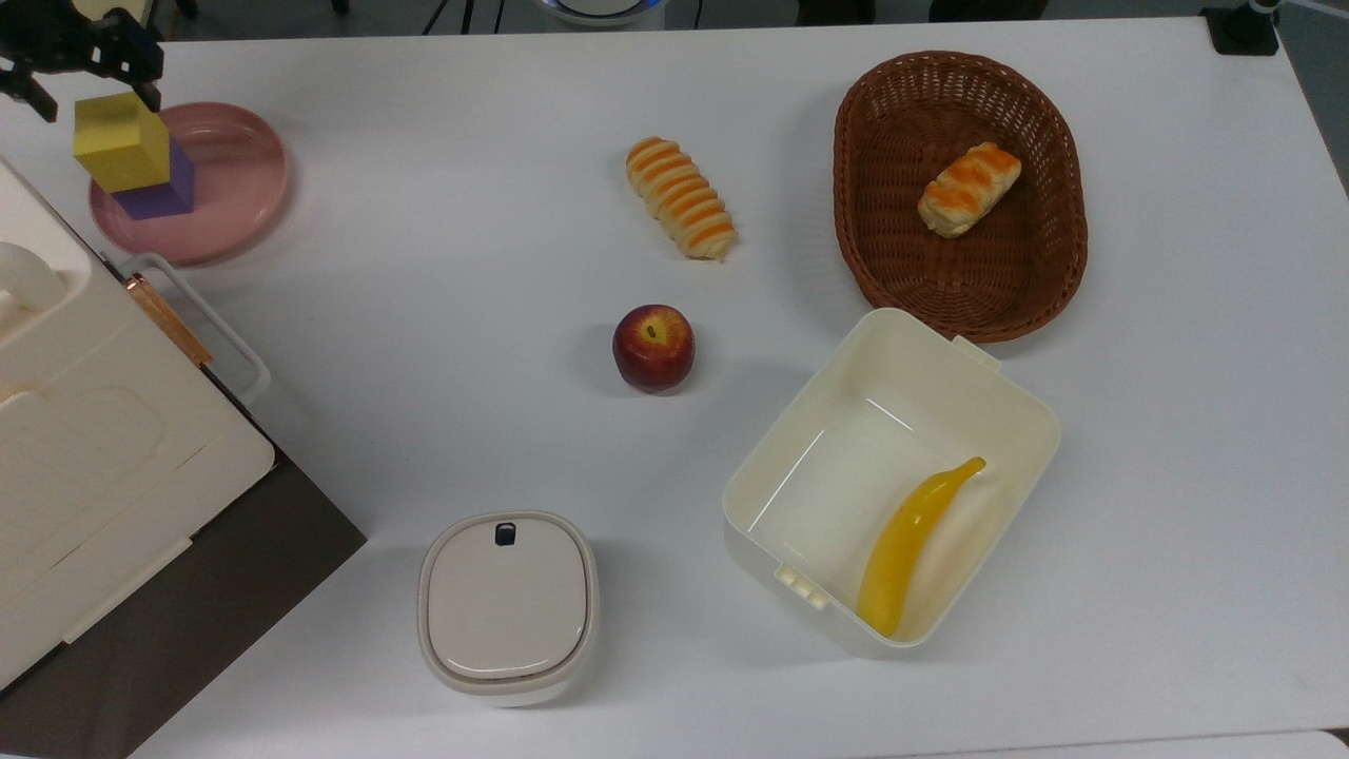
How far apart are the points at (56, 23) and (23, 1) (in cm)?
3.1
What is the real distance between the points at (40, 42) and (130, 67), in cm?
8.2
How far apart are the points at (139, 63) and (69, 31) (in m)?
0.054
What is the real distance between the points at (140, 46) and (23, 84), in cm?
10.6
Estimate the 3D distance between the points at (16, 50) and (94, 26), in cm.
6.0
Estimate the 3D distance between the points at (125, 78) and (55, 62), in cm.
5.1
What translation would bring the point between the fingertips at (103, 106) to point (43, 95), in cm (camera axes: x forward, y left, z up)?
-1.8, 4.2, 0.5
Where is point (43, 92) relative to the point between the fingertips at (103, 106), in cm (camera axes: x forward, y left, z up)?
-1.8, 4.3, 0.8
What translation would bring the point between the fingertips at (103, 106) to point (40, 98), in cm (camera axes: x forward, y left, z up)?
-2.3, 4.1, 0.1
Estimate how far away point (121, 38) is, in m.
0.762
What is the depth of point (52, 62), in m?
0.778
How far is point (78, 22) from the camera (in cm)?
75.3
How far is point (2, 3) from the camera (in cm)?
69.3
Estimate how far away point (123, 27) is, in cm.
76.5
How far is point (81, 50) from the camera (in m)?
0.769
